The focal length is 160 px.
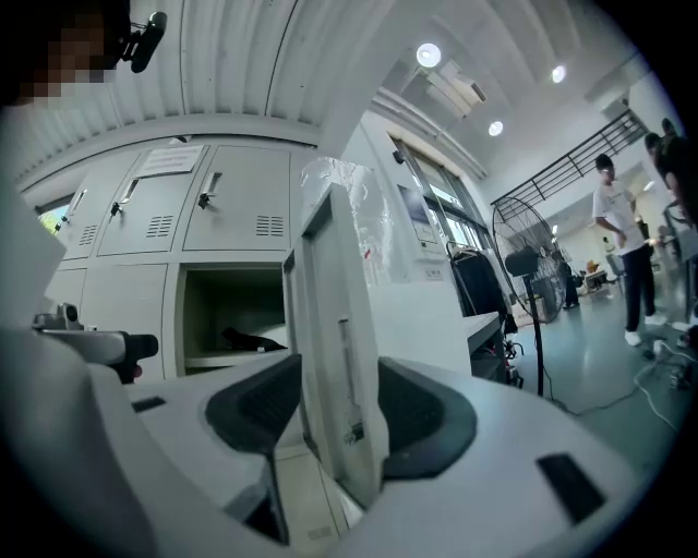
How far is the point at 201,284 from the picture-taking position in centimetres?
40.6

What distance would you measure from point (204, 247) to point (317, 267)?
291mm

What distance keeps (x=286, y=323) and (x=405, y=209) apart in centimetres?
151.7

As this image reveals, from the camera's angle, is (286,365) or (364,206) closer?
(286,365)

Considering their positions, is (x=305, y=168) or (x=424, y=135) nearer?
(x=305, y=168)

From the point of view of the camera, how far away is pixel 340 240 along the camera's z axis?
0.162m

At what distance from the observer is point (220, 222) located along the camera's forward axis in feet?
1.121

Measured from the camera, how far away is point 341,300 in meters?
0.166

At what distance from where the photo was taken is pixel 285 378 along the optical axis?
79 mm

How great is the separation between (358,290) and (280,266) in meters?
0.291

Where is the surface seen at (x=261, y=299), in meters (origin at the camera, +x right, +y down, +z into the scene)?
(-0.353, 0.090, 0.684)

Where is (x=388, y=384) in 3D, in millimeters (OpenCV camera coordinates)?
(25, 55, 76)

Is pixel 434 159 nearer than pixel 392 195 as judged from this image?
No

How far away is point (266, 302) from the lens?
27.16 inches

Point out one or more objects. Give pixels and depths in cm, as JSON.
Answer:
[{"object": "door", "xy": [339, 327], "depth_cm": 18.2}]

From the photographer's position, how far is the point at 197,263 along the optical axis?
0.298m

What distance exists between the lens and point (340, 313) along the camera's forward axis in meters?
0.180

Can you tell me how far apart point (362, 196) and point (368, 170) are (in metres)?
0.239
